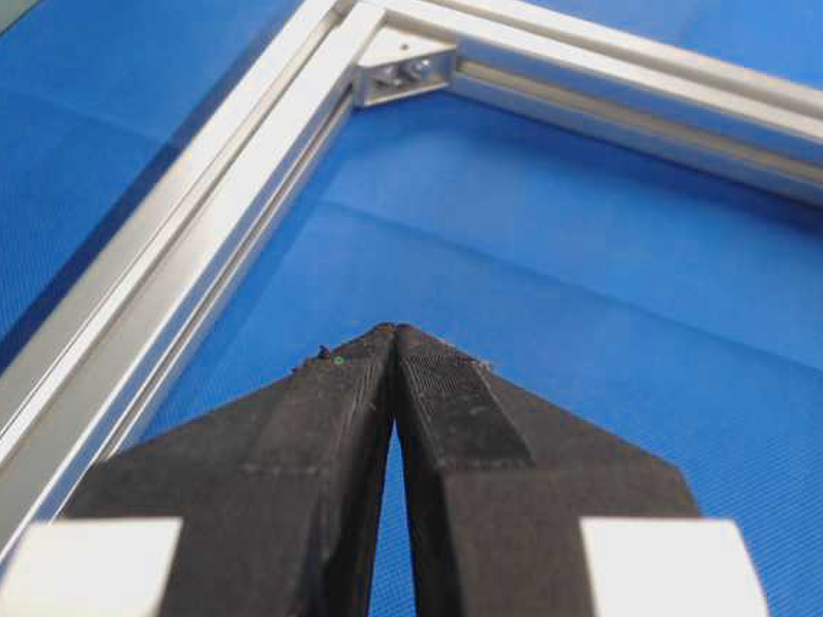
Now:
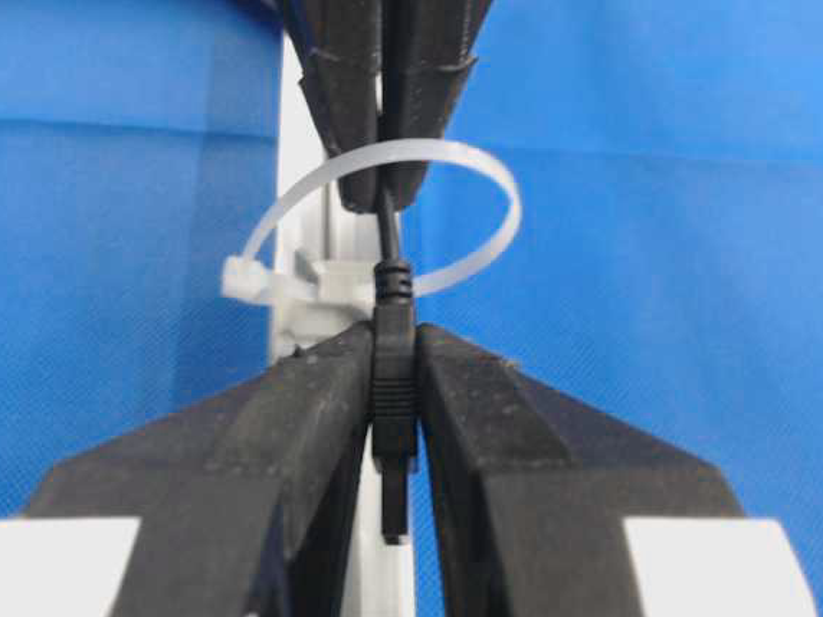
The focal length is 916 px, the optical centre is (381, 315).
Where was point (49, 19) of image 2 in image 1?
[774, 260]
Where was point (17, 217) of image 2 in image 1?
[766, 447]
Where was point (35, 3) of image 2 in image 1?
[760, 242]
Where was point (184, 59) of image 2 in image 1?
out of view
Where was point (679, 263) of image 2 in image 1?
out of view
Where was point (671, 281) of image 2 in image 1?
out of view
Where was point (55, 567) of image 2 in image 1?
on the gripper
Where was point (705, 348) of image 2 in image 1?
out of view
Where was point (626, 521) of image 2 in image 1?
on the gripper
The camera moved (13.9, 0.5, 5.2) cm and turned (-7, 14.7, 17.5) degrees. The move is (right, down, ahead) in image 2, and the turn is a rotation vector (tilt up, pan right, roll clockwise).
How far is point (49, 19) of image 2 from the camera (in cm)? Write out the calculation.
In image 1: (774, 260)
Lens distortion: small
With the camera's turn undone = (774, 260) rotated by (7, -14.7, -17.5) degrees = (478, 79)
Parallax in x = 478 - 49 = 429 px
Pixels from centre = 478 - 381 = 97 px
Depth = (focal length * move right - pixels from centre * move ahead) / parallax = (916 * 13.9 - 97 * 5.2) / 429 = (12732.4 - 504.4) / 429 = 12228 / 429 = 28.5 cm
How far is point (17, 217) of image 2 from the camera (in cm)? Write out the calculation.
In image 1: (766, 447)
Lens distortion: small
With the camera's turn undone = (766, 447) rotated by (7, -14.7, -17.5) degrees = (517, 252)
Parallax in x = 517 - 17 = 500 px
Pixels from centre = 517 - 381 = 136 px
Depth = (focal length * move right - pixels from centre * move ahead) / parallax = (916 * 13.9 - 136 * 5.2) / 500 = (12732.4 - 707.2) / 500 = 12025.2 / 500 = 24.1 cm
